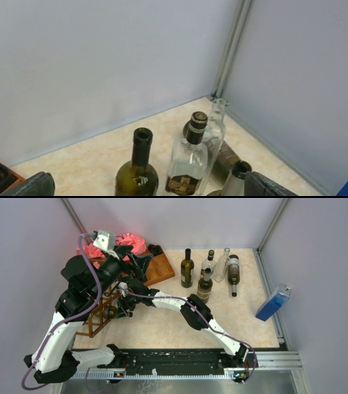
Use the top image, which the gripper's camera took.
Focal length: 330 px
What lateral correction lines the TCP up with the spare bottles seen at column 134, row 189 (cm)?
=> The lateral shift required before the jaws line up with the spare bottles seen at column 134, row 189 is 2.1 cm to the left.
